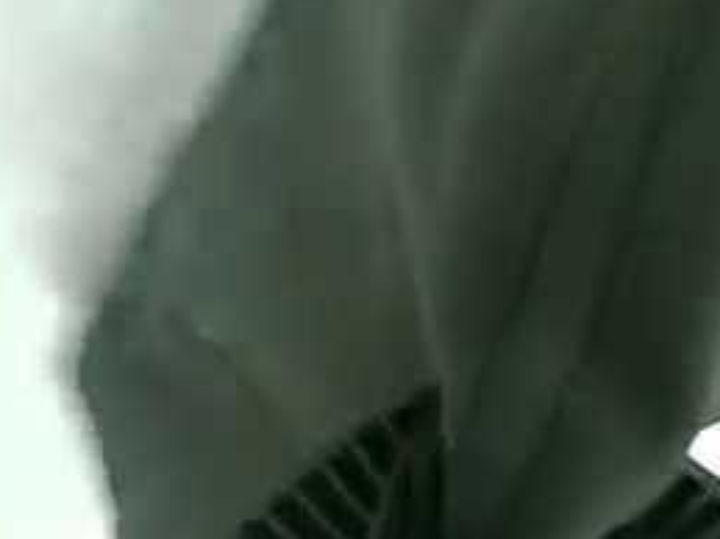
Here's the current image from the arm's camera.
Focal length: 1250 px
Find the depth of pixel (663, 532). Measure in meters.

0.105 meters

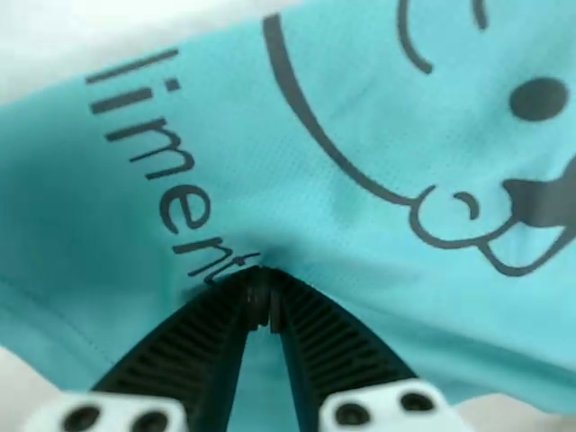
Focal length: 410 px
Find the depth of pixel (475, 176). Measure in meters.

0.115 meters

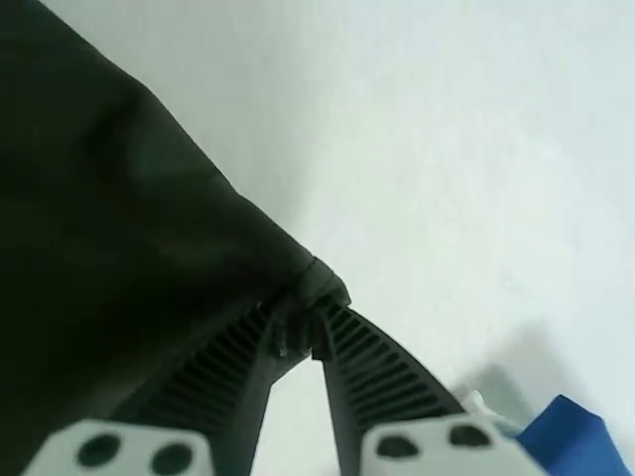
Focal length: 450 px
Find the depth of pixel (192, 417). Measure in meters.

0.083 meters

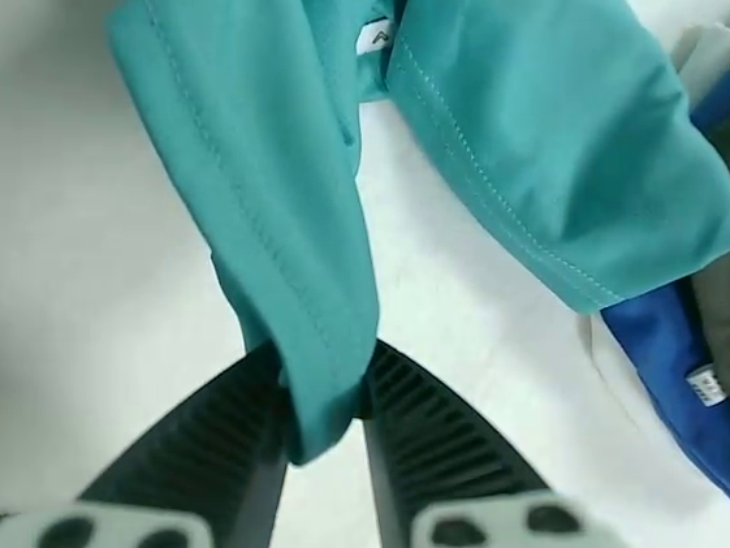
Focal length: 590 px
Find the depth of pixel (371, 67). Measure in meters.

0.185 meters

